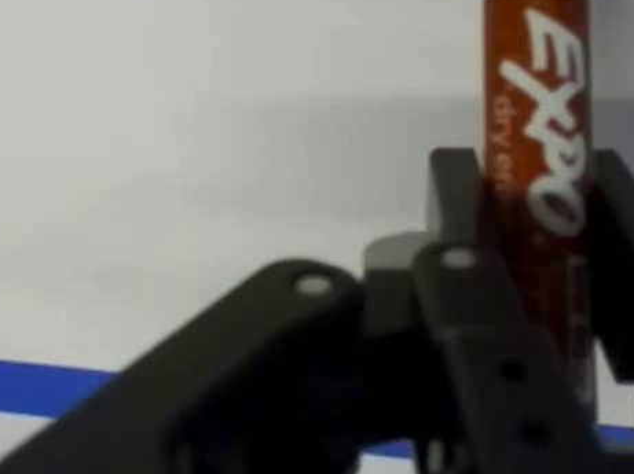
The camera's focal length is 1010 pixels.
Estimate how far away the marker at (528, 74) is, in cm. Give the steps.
True size ≈ 1.6 cm
Edges: (484, 75), (590, 74)
Size in pixels = sqrt((590 - 484)^2 + (75 - 74)^2) = 106 px
Distance = focal length * true size / size in pixels = 1010 * 1.6 / 106 = 15.2 cm
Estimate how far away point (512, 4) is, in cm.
15.4
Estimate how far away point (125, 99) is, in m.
0.220
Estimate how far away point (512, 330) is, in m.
0.104
